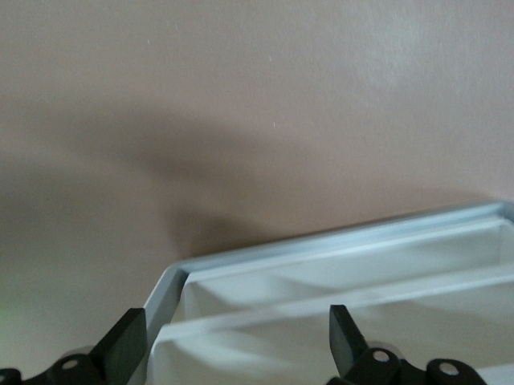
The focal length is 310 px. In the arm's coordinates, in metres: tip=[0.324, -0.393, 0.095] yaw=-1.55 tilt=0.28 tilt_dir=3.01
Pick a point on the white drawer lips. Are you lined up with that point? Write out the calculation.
White drawer lips: pixel (337, 277)
Spot straight below the gripper: (252, 224)
Error right in the picture ≈ 0.066 m
Error up in the picture ≈ -0.026 m
Picture right, in the arm's axes = (cos(yaw), sin(yaw)) = (cos(-1.55), sin(-1.55)) = (0.021, -1.000)
Picture up, in the arm's axes = (-sin(yaw), cos(yaw)) = (1.000, 0.021)
Move = error right × picture right + error up × picture up = 0.066 × (0.021, -1.000) + (-0.026) × (1.000, 0.021) = (-0.025, -0.067) m
Target = tip + move = (0.324, -0.393) + (-0.025, -0.067) = (0.299, -0.460) m
Distance to move = √((-0.025)² + (-0.067)²) = 0.072 m
Lined up (within 0.02 m)? 0.072 ≥ 0.02, so no
